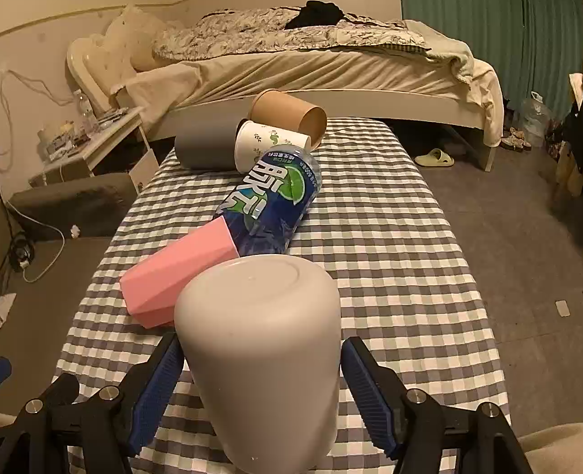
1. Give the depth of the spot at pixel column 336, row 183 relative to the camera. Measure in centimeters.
33.1 centimeters
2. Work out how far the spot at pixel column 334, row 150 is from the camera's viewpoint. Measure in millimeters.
394 millimeters
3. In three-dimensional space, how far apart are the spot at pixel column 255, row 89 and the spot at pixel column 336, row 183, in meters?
0.990 meters
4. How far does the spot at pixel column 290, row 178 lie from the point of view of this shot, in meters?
0.237 meters
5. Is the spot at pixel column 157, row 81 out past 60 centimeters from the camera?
Yes
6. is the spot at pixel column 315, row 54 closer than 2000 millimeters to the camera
Yes
